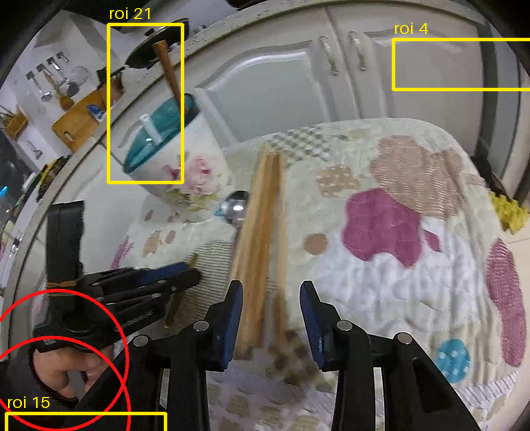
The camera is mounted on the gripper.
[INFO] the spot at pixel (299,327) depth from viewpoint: 0.14 m.
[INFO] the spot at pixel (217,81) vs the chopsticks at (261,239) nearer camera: The chopsticks at (261,239).
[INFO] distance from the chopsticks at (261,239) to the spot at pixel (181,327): 0.12 m.
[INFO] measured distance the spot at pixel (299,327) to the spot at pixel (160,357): 0.10 m.
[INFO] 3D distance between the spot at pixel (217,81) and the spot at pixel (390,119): 0.42 m.
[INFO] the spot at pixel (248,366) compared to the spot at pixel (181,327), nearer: The spot at pixel (248,366).
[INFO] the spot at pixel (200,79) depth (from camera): 0.40 m.
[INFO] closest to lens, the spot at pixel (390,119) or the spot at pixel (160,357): The spot at pixel (160,357).
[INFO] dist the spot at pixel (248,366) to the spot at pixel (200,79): 0.59 m.
